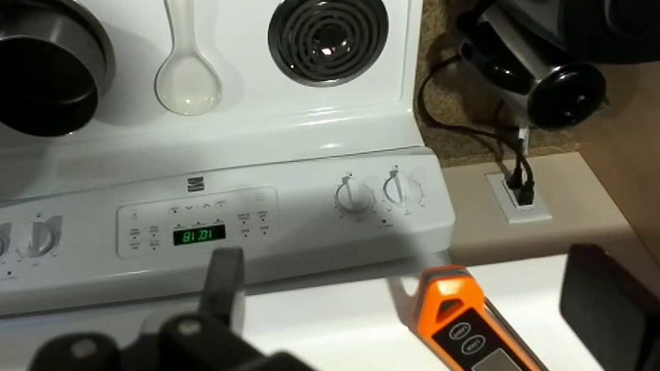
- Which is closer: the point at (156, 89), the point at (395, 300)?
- the point at (395, 300)
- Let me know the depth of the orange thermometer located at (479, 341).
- roughly 32.1 cm
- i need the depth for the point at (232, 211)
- roughly 88.2 cm
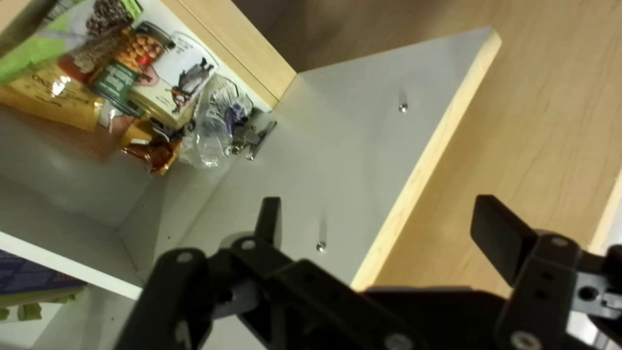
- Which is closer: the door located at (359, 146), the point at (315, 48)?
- the door located at (359, 146)
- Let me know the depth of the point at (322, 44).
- roughly 58.4 cm
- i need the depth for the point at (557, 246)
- roughly 11.5 cm
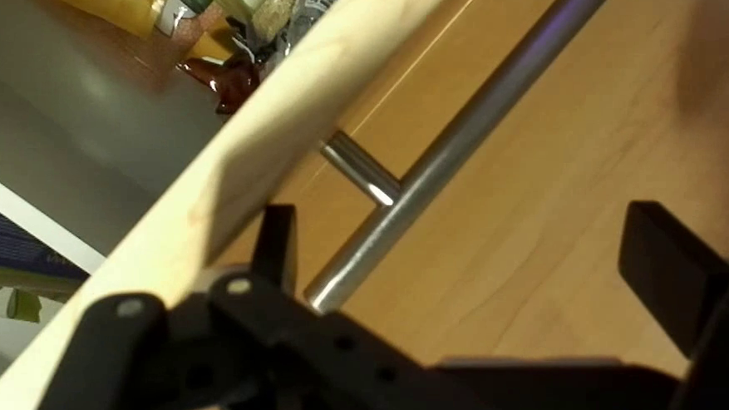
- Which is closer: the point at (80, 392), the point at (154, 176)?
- the point at (80, 392)
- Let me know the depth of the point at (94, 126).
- roughly 62.8 cm
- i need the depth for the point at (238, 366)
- roughly 11.7 cm
